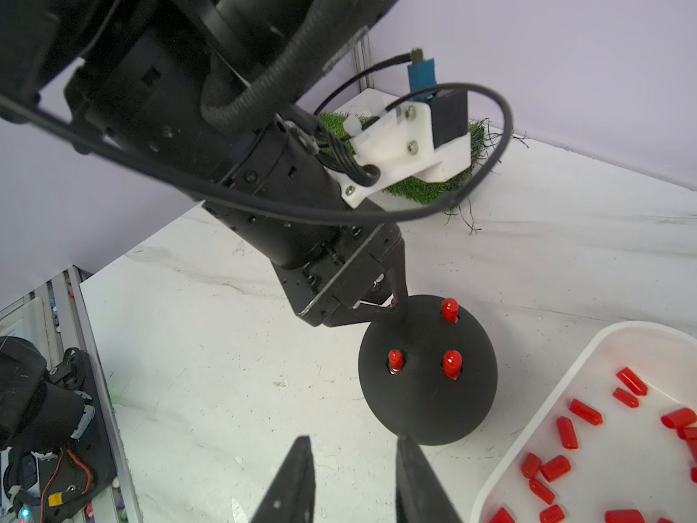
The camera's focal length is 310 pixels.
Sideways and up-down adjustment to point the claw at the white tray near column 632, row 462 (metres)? right: 0.233, then down: 0.159
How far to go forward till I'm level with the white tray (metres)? 0.105
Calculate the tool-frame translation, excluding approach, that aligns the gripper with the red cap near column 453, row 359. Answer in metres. right: 0.069, then down: 0.056
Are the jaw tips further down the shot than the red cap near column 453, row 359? yes
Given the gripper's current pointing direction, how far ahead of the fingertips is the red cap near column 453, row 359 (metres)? 0.104
